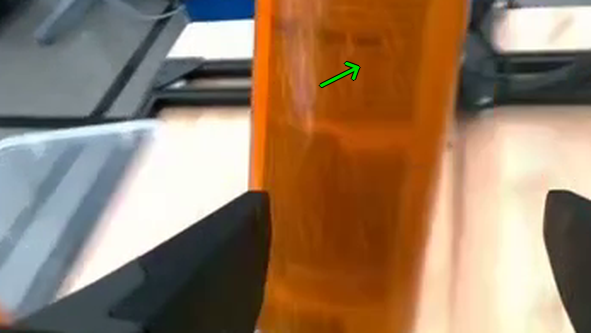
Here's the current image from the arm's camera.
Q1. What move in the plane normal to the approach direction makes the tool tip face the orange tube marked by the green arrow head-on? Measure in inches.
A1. left: 0.4 inches / up: 1.1 inches

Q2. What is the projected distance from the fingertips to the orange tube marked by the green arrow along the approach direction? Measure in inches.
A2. 0.5 inches

